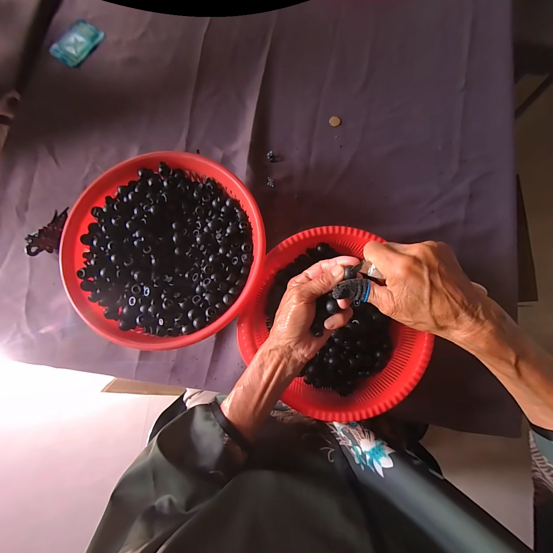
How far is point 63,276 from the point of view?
1.046ft

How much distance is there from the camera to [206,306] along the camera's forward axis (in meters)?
0.33

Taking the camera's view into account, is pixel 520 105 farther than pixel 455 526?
Yes

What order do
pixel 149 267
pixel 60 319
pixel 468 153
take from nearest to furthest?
pixel 149 267 → pixel 60 319 → pixel 468 153

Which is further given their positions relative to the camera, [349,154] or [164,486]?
[349,154]

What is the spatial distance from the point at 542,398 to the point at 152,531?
0.34m

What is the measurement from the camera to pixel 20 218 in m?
0.43

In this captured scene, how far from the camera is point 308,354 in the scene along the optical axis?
27.0 cm

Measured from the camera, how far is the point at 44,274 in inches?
16.31

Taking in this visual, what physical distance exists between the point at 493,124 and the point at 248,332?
22.04 inches

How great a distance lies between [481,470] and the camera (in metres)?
0.67

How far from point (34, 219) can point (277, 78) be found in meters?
0.50

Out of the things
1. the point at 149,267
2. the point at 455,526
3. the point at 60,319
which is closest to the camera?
the point at 455,526

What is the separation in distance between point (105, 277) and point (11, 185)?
0.29 metres

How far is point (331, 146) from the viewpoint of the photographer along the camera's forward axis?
453mm

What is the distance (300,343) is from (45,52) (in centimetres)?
70.5

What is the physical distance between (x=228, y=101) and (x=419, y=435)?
1.04 m

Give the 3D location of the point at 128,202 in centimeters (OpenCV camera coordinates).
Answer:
(-20.5, -10.2, 34.8)

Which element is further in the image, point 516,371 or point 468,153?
point 468,153

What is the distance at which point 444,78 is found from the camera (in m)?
0.48

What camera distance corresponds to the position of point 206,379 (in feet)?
1.27

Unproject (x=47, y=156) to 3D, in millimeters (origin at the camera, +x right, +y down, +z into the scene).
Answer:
(-404, -212, 447)

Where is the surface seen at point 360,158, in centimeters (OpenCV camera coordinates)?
(14.9, -20.8, 44.7)
